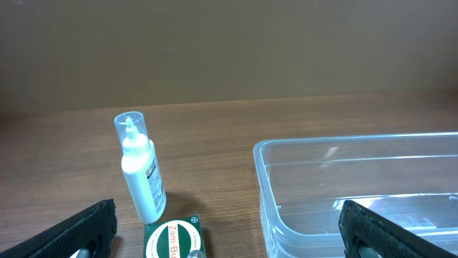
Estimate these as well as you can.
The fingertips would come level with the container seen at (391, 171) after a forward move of 7 inches.
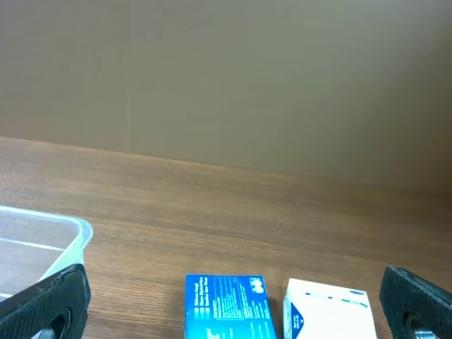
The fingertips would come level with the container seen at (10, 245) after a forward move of 6 inches.
